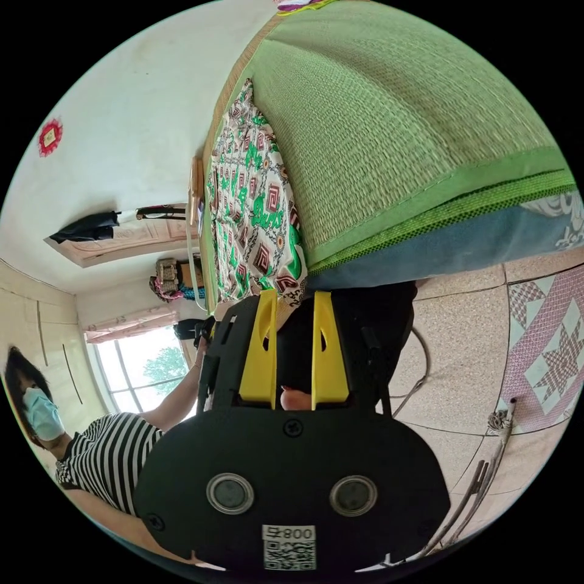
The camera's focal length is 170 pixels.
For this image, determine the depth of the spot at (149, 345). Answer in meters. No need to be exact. 2.95 meters
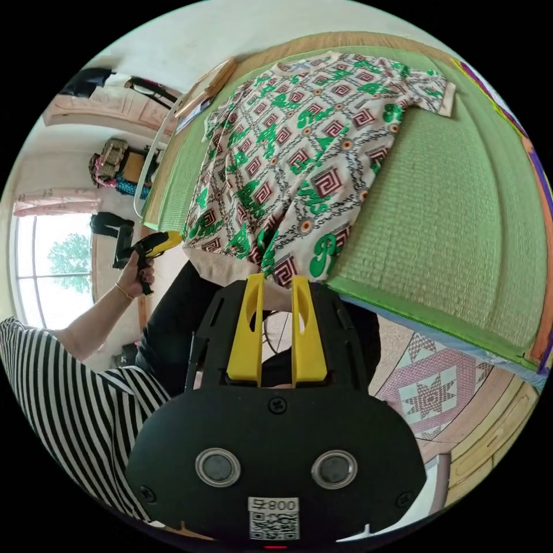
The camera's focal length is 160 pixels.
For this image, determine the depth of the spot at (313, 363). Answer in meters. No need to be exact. 0.06 meters
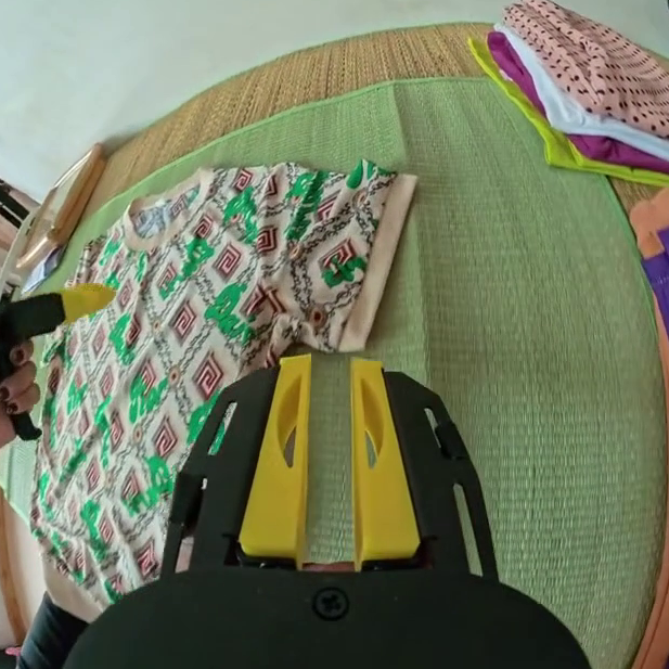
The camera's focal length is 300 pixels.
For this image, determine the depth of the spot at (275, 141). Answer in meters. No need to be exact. 0.43 meters
